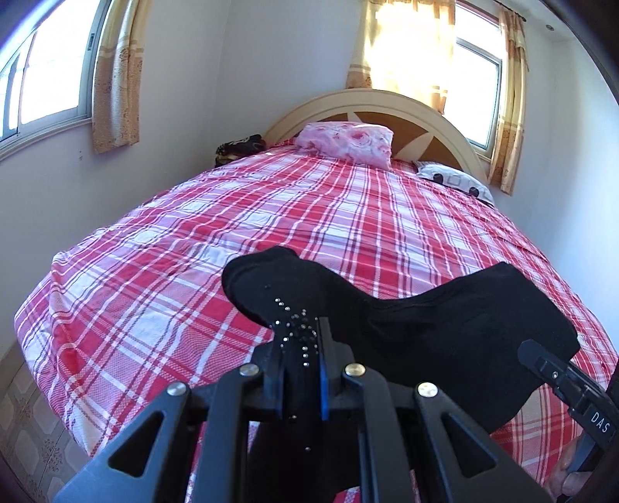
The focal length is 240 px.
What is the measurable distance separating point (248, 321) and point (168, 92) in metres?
1.696

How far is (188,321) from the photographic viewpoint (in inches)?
9.77

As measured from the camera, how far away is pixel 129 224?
425 millimetres

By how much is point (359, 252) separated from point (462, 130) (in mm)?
1845

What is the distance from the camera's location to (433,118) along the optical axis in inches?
51.18

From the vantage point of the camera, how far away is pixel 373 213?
585 mm

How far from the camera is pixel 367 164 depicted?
1160 millimetres

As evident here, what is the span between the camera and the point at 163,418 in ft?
0.172

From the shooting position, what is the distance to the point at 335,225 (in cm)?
49.4

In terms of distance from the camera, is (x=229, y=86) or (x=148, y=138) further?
(x=229, y=86)

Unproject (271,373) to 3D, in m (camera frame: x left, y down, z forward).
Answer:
(0.012, 0.040, 0.080)

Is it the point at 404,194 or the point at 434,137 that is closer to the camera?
the point at 404,194

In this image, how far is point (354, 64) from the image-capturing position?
1.258 m

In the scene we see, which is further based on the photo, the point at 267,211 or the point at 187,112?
the point at 187,112

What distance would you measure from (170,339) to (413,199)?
886 mm

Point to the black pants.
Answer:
(426, 325)

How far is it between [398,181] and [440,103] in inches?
40.04

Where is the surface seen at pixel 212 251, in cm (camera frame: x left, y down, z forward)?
(14.7, -2.2, 36.9)

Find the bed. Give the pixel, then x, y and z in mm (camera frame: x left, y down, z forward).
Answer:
(155, 271), at (221, 10, 306)
